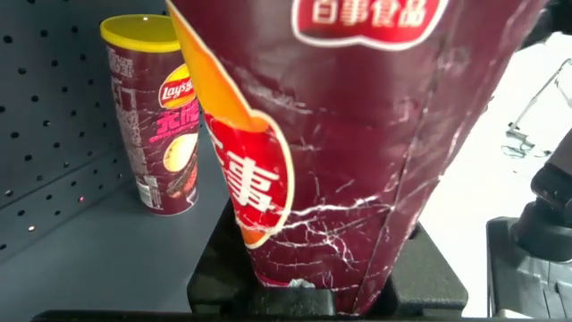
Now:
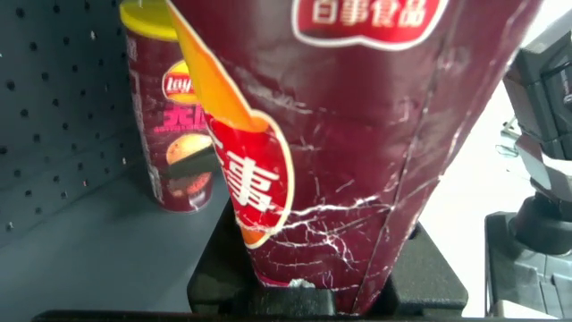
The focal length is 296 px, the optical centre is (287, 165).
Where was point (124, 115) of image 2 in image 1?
[116, 132]
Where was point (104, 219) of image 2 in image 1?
[97, 235]
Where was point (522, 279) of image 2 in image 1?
[525, 287]
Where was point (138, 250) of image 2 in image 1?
[129, 266]
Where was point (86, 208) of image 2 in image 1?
[79, 225]
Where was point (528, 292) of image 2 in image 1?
[531, 301]
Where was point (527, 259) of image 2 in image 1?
[530, 266]
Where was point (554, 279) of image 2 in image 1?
[558, 287]
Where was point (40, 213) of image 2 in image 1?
[34, 231]
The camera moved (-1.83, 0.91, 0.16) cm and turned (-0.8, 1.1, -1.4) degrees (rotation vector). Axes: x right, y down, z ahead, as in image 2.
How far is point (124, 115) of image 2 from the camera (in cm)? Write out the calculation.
Match in image 1: (116, 132)
Lens distortion: small
Without the rotation = (116, 132) rotated by (0.8, -1.1, 1.4) degrees = (109, 123)
Disparity in x = 109 - 124 = -15 px
Pixels from centre = 109 - 287 = -178 px
Depth = (focal length · move right - pixels from centre · move ahead) / disparity = (296 · (-1.83) - (-178) · 0.16) / (-15) = (-541.68 - (-28.48)) / (-15) = -513.2 / (-15) = 34.2 cm
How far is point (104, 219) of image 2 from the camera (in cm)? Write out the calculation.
Match in image 1: (97, 235)
Lens distortion: small
Without the rotation = (97, 235) rotated by (0.8, -1.1, 1.4) degrees = (88, 227)
Disparity in x = 88 - 104 = -16 px
Pixels from centre = 88 - 287 = -199 px
Depth = (focal length · move right - pixels from centre · move ahead) / disparity = (296 · (-1.83) - (-199) · 0.16) / (-16) = (-541.68 - (-31.84)) / (-16) = -509.84 / (-16) = 31.9 cm
